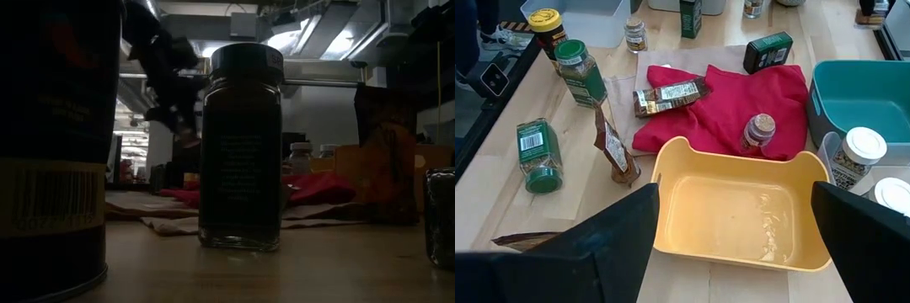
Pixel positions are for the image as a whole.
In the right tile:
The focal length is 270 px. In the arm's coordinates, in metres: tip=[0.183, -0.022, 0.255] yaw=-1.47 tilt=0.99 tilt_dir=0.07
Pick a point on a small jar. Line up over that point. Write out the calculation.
Small jar: pixel (758, 133)
Spot straight below the gripper: (705, 297)
Offset right in the image ≈ 0.070 m
Offset up in the image ≈ 0.200 m
Image right, in the arm's axes = (cos(yaw), sin(yaw)) = (cos(-1.47), sin(-1.47)) = (0.101, -0.995)
Image up, in the arm's axes = (-sin(yaw), cos(yaw)) = (0.995, 0.101)
Move = offset right × image right + offset up × image up = 0.070 × (0.101, -0.995) + 0.200 × (0.995, 0.101) = (0.206, -0.049) m
New position = tip + move = (0.183, -0.022) + (0.206, -0.049) = (0.389, -0.071) m
Length of the move = √(0.206² + (-0.049)²) = 0.212 m
Lined up already (within 0.02 m)? 0.212 ≥ 0.02, so no
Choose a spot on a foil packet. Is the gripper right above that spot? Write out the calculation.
Foil packet: pixel (669, 95)
Spot straight below the gripper: (705, 297)
Offset right in the image ≈ -0.065 m
Offset up in the image ≈ 0.295 m
Image right, in the arm's axes = (cos(yaw), sin(yaw)) = (cos(-1.47), sin(-1.47)) = (0.101, -0.995)
Image up, in the arm's axes = (-sin(yaw), cos(yaw)) = (0.995, 0.101)
Move = offset right × image right + offset up × image up = -0.065 × (0.101, -0.995) + 0.295 × (0.995, 0.101) = (0.287, 0.094) m
New position = tip + move = (0.183, -0.022) + (0.287, 0.094) = (0.470, 0.072) m
Length of the move = √(0.287² + 0.094²) = 0.302 m
Lined up (within 0.02 m)? 0.302 ≥ 0.02, so no
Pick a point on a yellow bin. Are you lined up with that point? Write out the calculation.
Yellow bin: pixel (737, 209)
Spot straight below the gripper: (705, 297)
Offset right in the image ≈ 0.043 m
Offset up in the image ≈ 0.109 m
Image right, in the arm's axes = (cos(yaw), sin(yaw)) = (cos(-1.47), sin(-1.47)) = (0.101, -0.995)
Image up, in the arm's axes = (-sin(yaw), cos(yaw)) = (0.995, 0.101)
Move = offset right × image right + offset up × image up = 0.043 × (0.101, -0.995) + 0.109 × (0.995, 0.101) = (0.113, -0.032) m
New position = tip + move = (0.183, -0.022) + (0.113, -0.032) = (0.296, -0.054) m
Length of the move = √(0.113² + (-0.032)²) = 0.117 m
Lined up (within 0.02 m)? 0.117 ≥ 0.02, so no
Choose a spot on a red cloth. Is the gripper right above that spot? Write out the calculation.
Red cloth: pixel (719, 106)
Spot straight below the gripper: (705, 297)
Offset right in the image ≈ 0.020 m
Offset up in the image ≈ 0.278 m
Image right, in the arm's axes = (cos(yaw), sin(yaw)) = (cos(-1.47), sin(-1.47)) = (0.101, -0.995)
Image up, in the arm's axes = (-sin(yaw), cos(yaw)) = (0.995, 0.101)
Move = offset right × image right + offset up × image up = 0.020 × (0.101, -0.995) + 0.278 × (0.995, 0.101) = (0.279, 0.008) m
New position = tip + move = (0.183, -0.022) + (0.279, 0.008) = (0.462, -0.014) m
Length of the move = √(0.279² + 0.008²) = 0.279 m
Lined up (within 0.02 m)? 0.279 ≥ 0.02, so no
